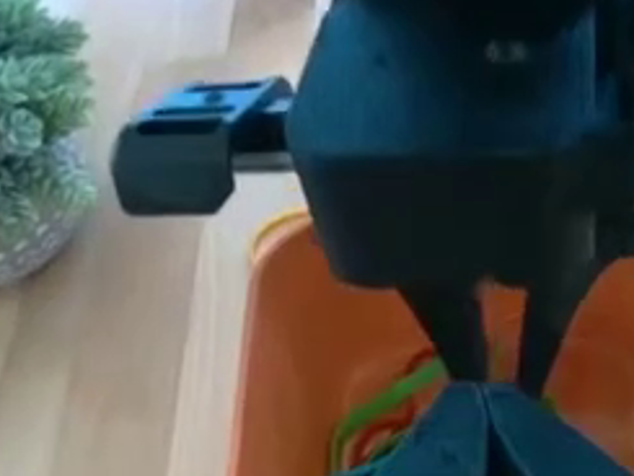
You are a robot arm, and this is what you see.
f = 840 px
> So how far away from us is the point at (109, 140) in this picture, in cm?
Maybe 43.6 centimeters.
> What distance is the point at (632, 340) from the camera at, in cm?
Estimated at 29.6 centimeters.
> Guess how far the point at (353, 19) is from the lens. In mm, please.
Close to 162 millimeters.
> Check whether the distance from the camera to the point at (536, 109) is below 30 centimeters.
yes
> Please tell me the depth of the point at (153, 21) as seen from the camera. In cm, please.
Roughly 49.0 centimeters.
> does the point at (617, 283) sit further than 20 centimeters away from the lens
yes
